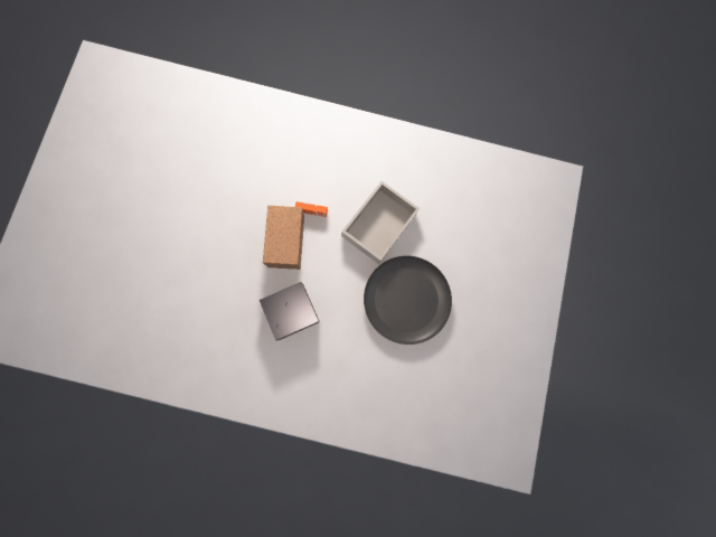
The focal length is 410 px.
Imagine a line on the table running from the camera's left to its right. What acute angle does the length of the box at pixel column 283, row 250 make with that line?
roughly 87 degrees
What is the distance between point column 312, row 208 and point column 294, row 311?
roughly 22.1 cm
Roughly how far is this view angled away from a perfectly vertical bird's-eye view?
roughly 10 degrees
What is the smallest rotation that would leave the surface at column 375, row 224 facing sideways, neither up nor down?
roughly 90 degrees
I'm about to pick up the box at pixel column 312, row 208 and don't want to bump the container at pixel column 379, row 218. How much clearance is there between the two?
roughly 5.1 cm
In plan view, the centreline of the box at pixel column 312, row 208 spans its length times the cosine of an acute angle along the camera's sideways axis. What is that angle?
roughly 9 degrees
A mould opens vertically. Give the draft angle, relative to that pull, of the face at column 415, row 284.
roughly 90 degrees
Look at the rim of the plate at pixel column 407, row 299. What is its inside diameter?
roughly 18.3 cm
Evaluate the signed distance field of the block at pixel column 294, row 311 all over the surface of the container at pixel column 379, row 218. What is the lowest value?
roughly 13.2 cm
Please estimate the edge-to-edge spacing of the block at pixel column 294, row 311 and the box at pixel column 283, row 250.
roughly 3.3 cm
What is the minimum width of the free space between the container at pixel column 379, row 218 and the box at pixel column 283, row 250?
roughly 8.2 cm
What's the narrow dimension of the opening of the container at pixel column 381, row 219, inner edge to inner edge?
roughly 8.9 cm
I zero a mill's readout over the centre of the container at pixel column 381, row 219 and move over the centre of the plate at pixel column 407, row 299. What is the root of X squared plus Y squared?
roughly 17.3 cm
